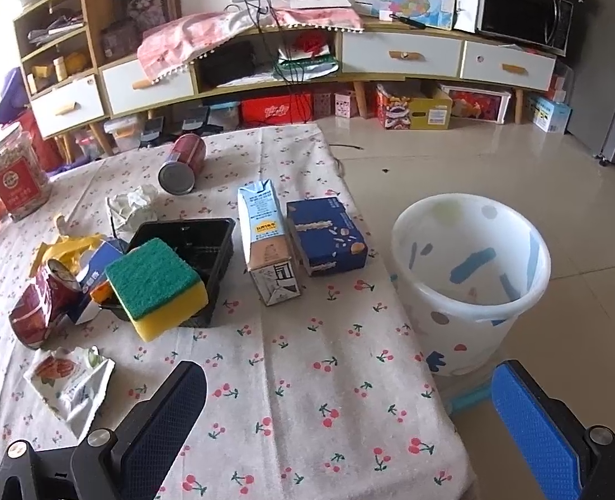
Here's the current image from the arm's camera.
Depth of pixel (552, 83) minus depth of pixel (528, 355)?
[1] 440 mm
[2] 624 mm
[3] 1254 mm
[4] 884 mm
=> 2
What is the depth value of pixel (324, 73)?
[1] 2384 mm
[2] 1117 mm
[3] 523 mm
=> 2
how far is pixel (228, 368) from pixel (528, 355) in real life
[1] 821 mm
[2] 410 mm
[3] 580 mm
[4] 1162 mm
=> 3
